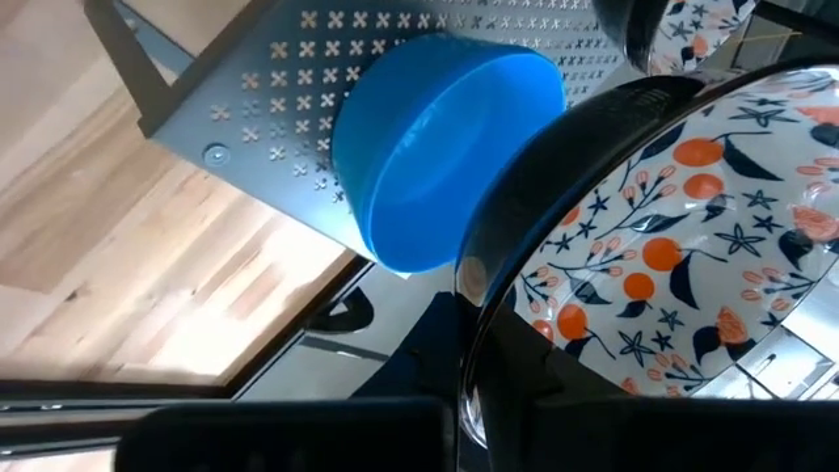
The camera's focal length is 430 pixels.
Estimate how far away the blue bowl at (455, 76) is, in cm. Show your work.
True size ~ 9.5 cm
Opposite edges: (361, 231), (498, 44)
Size in pixels = sqrt((498 - 361)**2 + (231 - 44)**2) = 232 px
Depth = focal length * true size / size in pixels = 430 * 9.5 / 232 = 17.6 cm
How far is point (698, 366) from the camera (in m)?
0.154
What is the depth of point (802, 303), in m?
0.143
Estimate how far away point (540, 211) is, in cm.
7.8
